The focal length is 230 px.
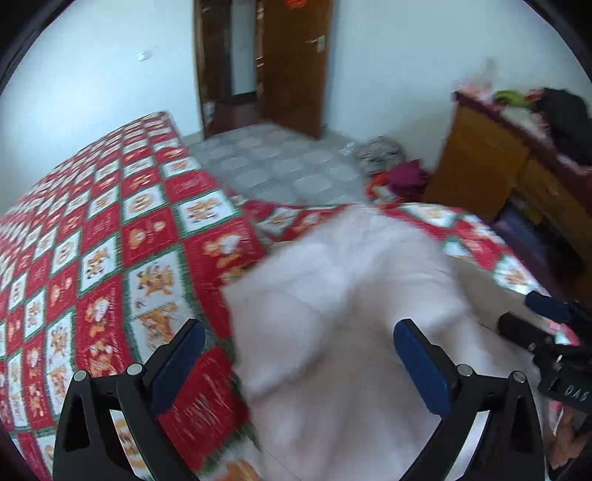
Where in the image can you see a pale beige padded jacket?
(352, 278)

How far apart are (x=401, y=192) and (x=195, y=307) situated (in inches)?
47.67

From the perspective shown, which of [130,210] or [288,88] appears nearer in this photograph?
[130,210]

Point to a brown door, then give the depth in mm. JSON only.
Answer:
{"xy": [292, 63], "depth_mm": 1509}

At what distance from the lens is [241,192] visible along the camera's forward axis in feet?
4.13

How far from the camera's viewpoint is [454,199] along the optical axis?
797 mm

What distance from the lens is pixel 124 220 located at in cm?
26.9

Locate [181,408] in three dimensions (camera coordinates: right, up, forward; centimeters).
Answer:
(-9.8, -12.9, 13.8)

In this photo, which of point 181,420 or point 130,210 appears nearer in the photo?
point 181,420

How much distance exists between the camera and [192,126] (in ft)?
5.37

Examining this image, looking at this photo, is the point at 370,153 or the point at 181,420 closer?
the point at 181,420

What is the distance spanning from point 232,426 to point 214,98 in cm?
355.3

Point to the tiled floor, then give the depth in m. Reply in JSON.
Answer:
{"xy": [278, 163], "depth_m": 1.511}

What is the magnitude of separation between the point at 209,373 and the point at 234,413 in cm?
4.0

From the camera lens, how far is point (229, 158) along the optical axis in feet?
5.04

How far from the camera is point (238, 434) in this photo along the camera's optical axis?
5.10 inches

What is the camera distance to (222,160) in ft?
4.99

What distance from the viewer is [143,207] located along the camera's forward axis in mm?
288

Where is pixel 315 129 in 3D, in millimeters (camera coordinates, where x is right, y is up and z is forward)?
(146, 1090, 1781)

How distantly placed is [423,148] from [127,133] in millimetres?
1597
